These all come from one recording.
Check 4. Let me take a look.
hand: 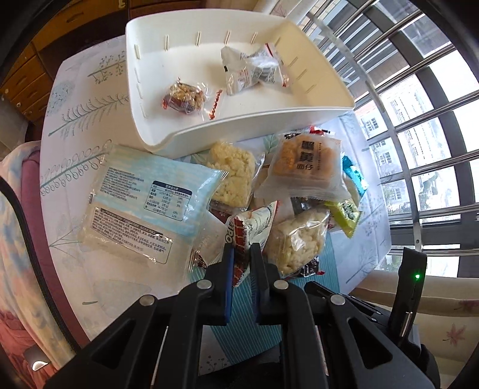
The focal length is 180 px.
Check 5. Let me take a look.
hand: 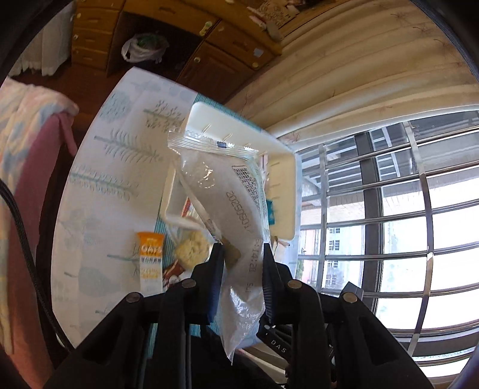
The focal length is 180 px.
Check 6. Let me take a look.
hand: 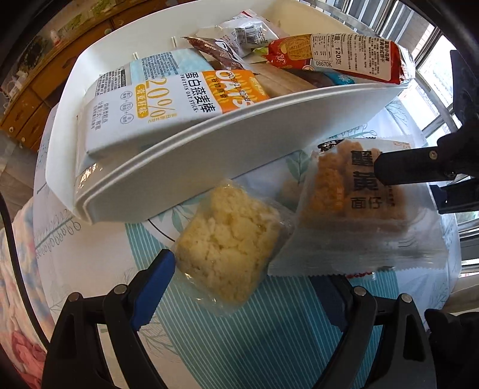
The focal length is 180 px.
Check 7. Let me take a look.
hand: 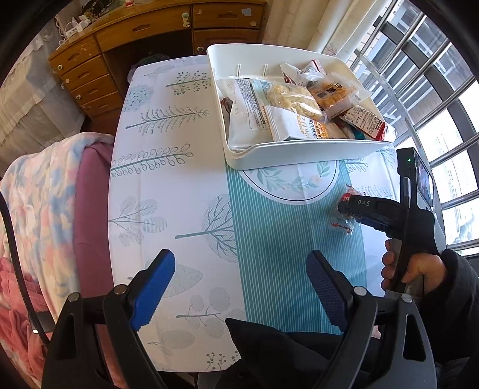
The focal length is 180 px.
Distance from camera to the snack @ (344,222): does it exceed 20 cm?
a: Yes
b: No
a: Yes
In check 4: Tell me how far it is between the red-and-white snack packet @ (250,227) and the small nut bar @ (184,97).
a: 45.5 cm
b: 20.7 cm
b: 20.7 cm
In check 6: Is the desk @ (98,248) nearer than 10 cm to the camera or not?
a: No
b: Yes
a: No
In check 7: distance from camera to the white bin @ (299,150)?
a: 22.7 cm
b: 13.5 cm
a: 22.7 cm
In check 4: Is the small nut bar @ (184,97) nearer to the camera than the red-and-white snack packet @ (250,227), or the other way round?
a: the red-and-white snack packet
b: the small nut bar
a: the red-and-white snack packet
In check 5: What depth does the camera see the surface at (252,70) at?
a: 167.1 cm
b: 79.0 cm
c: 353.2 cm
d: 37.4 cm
b: 79.0 cm
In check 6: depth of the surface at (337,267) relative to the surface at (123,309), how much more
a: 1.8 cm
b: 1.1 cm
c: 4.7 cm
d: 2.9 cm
d: 2.9 cm
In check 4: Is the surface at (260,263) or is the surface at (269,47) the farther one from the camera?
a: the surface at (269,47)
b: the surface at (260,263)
a: the surface at (269,47)
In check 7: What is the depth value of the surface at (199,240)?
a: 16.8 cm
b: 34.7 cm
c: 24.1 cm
c: 24.1 cm
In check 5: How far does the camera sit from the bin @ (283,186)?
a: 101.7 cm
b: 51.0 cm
b: 51.0 cm
